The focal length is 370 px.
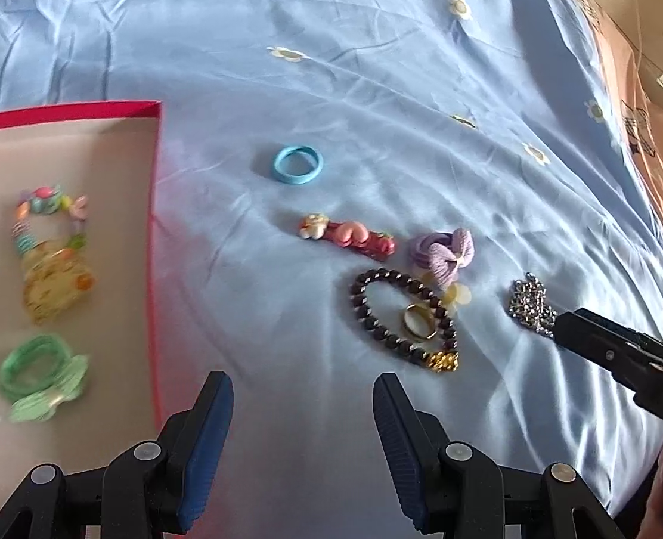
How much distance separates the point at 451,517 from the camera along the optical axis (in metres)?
0.062

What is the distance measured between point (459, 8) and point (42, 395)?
66.8 cm

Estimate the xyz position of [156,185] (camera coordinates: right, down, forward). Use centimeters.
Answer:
(-11.3, -5.6, 21.7)

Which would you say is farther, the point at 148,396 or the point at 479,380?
the point at 479,380

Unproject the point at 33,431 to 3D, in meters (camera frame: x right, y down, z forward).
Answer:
(-0.130, 0.070, 0.110)

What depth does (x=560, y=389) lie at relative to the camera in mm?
194

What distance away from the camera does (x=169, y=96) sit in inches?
10.43

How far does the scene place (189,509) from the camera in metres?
0.062

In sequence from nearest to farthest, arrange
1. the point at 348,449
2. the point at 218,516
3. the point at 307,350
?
the point at 218,516 < the point at 348,449 < the point at 307,350

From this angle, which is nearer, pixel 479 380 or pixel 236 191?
pixel 479 380

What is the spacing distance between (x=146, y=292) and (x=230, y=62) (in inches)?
10.48

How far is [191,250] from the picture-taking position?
0.194m

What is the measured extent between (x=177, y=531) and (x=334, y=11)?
529mm

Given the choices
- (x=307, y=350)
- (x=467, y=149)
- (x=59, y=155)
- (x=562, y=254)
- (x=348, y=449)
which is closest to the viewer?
(x=348, y=449)

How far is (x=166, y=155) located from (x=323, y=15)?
31.6 centimetres

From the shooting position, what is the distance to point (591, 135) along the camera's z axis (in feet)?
1.698

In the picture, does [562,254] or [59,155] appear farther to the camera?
[562,254]

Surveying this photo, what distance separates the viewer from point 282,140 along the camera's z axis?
273 millimetres

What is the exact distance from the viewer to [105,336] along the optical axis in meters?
0.148

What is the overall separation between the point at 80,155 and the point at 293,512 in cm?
25.2

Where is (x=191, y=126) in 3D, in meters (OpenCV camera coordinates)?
(-0.107, -0.114, 0.258)

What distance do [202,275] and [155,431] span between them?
3.34 inches

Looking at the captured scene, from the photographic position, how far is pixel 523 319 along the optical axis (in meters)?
0.233
